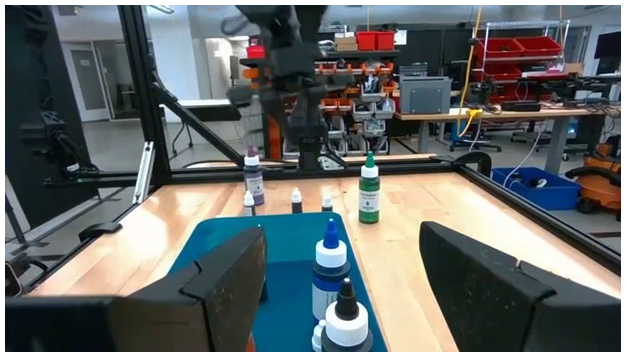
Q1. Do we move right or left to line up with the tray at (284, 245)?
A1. left

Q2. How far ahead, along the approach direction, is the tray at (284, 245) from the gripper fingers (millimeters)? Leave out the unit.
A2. 274

